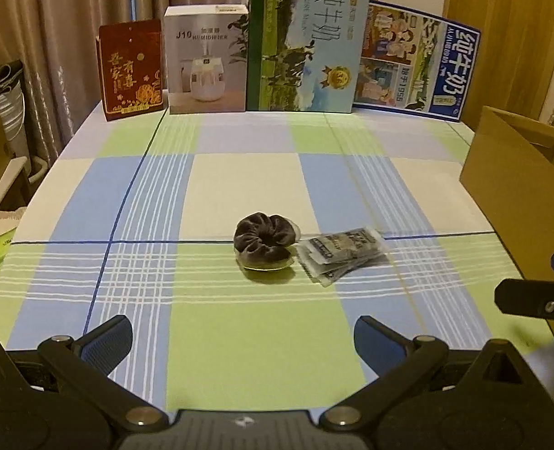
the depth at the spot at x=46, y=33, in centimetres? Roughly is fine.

103

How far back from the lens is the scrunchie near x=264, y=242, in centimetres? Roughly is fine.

31

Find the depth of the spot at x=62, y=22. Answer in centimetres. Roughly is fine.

103

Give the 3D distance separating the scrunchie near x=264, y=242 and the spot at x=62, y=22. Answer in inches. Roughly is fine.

56

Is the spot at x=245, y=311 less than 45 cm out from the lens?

Yes.

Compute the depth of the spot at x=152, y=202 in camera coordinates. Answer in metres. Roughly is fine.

0.37

